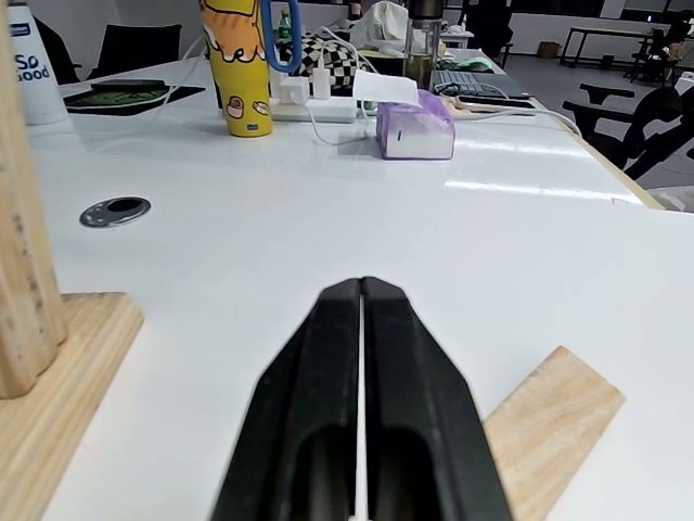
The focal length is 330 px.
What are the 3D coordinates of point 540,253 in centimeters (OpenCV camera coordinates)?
(15.7, -1.9, 27.7)

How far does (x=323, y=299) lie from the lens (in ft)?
0.284

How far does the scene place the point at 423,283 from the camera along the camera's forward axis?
0.243 metres

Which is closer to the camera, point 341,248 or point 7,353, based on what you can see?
point 7,353

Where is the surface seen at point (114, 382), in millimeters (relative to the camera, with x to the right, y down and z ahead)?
(-124, 55, 171)

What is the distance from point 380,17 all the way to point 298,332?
167.4 cm

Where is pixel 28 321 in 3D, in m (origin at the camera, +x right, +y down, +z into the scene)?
(-0.138, 0.019, 0.139)

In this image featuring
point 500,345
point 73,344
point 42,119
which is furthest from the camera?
point 42,119

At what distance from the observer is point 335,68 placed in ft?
2.191

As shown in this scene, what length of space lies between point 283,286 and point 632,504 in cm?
21.3

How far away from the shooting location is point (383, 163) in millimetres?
447

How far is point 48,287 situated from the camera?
148 millimetres

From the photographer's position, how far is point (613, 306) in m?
0.227

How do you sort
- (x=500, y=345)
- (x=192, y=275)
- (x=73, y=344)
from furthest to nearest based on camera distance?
(x=192, y=275), (x=500, y=345), (x=73, y=344)

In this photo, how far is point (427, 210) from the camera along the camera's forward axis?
338 millimetres

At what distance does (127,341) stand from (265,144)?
1.272 feet

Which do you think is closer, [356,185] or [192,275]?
[192,275]

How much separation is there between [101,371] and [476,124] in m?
0.647

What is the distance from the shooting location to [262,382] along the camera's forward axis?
0.068m

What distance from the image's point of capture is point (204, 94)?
30.09 inches

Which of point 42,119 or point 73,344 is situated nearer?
point 73,344

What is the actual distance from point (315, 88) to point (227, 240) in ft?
1.498

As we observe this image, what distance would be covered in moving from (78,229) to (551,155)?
1.881ft
